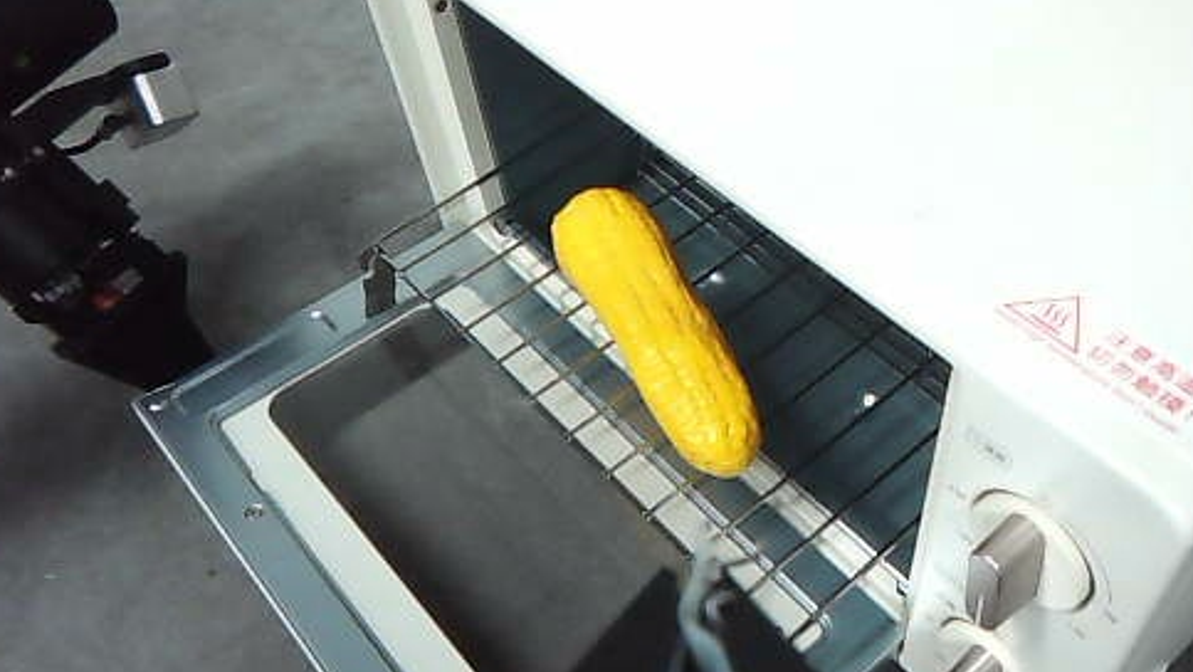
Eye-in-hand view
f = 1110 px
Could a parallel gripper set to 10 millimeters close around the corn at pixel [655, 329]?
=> no
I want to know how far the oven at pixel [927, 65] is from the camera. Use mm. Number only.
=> 331
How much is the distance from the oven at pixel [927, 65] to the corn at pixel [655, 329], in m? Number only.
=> 0.128
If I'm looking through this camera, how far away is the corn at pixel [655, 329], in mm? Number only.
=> 392
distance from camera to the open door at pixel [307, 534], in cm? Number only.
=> 47.1
